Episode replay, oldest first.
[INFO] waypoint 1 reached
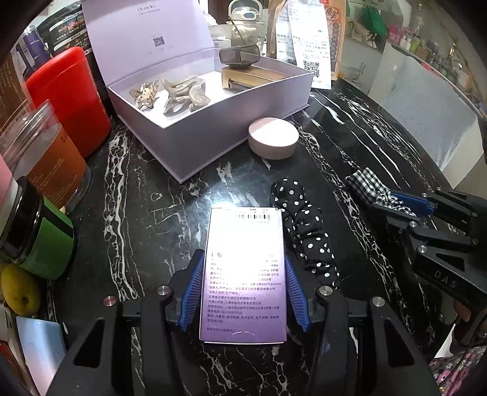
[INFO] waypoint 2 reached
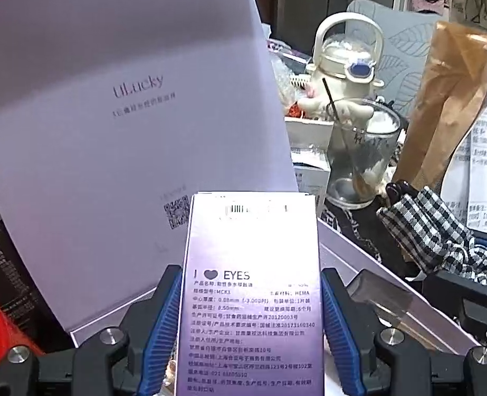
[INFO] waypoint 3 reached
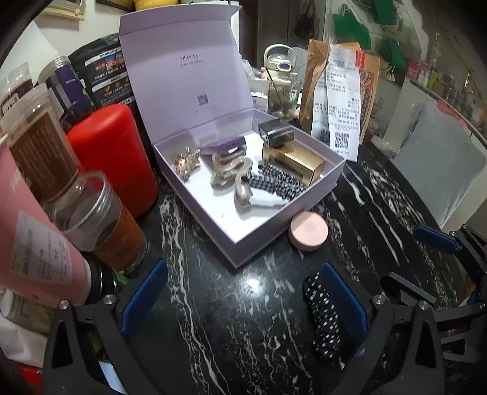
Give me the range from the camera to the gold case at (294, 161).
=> about 27 cm
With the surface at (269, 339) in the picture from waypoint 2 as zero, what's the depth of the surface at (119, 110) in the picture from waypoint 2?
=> about 8 cm
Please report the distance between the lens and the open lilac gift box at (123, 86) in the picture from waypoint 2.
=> about 18 cm
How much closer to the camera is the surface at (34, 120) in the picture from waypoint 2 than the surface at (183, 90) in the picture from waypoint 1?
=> 4 cm
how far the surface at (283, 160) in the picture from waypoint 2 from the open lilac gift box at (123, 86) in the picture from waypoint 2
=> about 14 cm
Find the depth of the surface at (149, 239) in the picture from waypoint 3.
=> about 23 cm
